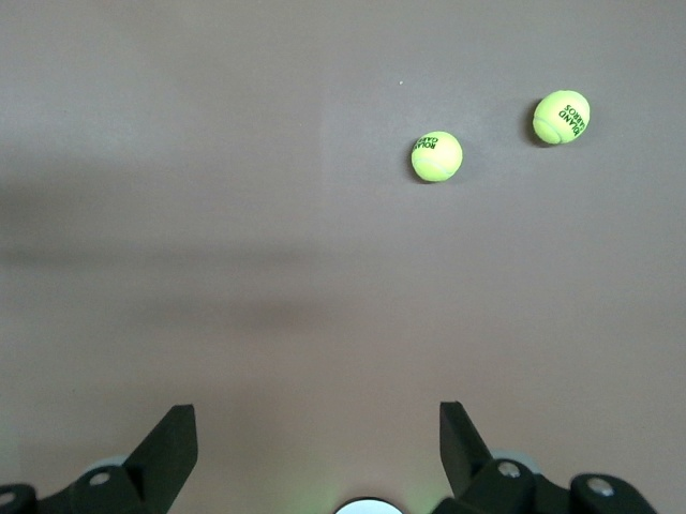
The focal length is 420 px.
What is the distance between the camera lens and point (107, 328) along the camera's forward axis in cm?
66.4

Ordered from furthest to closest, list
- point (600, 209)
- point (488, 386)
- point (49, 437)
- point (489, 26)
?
1. point (49, 437)
2. point (488, 386)
3. point (600, 209)
4. point (489, 26)

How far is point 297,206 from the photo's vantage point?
620 mm

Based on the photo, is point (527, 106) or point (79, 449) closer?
point (527, 106)

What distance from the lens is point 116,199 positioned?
2.060 feet

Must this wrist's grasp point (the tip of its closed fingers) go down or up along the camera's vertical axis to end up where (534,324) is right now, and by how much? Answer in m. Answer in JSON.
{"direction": "down", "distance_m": 0.043}

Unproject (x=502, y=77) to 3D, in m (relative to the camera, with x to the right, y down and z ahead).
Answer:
(0.220, -0.255, 0.579)

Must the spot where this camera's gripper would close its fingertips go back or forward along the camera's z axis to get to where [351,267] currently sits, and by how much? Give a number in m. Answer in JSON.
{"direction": "forward", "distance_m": 0.469}

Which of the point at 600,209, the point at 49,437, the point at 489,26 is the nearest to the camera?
the point at 489,26

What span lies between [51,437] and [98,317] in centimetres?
23.9

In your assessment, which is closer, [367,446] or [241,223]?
[241,223]

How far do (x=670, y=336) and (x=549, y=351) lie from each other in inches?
7.26

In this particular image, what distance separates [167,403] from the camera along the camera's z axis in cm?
68.3

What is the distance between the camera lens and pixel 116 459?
2.314 feet

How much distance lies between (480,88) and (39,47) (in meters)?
0.637

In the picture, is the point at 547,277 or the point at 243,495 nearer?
the point at 547,277

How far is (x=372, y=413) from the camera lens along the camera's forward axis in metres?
0.674

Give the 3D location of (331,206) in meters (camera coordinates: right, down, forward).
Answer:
(-0.021, -0.078, 0.619)

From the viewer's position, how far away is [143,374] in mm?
675

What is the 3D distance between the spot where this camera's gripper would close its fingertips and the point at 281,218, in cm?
48.4

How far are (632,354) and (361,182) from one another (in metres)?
0.500

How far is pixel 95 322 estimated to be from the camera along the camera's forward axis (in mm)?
663

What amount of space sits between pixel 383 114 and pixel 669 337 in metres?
0.556

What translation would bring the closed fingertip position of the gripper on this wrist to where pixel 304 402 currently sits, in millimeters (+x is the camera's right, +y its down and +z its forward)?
(-55, 174, 510)

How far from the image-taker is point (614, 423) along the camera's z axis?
661 millimetres

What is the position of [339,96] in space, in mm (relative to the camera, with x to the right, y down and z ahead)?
(-9, -232, 592)

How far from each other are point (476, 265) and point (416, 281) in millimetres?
93
